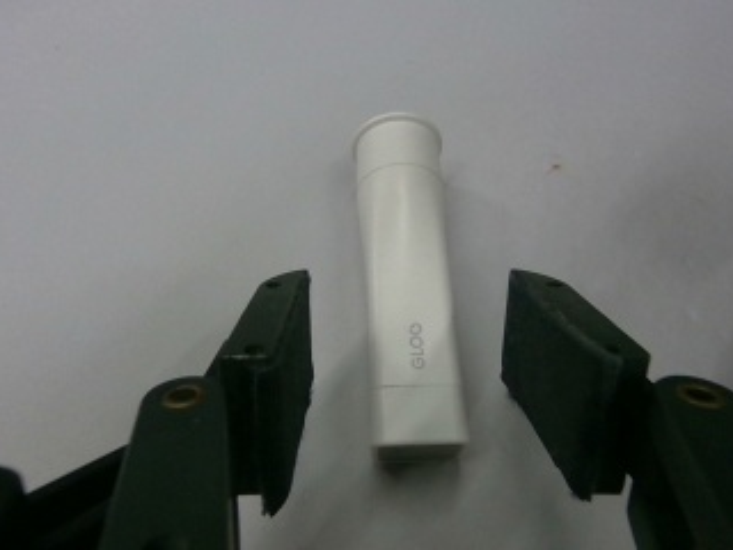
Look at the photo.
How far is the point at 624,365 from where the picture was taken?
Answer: It's about 0.067 m away.
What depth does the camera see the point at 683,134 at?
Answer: It's roughly 0.169 m from the lens.
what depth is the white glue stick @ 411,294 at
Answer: It's roughly 0.116 m from the lens.
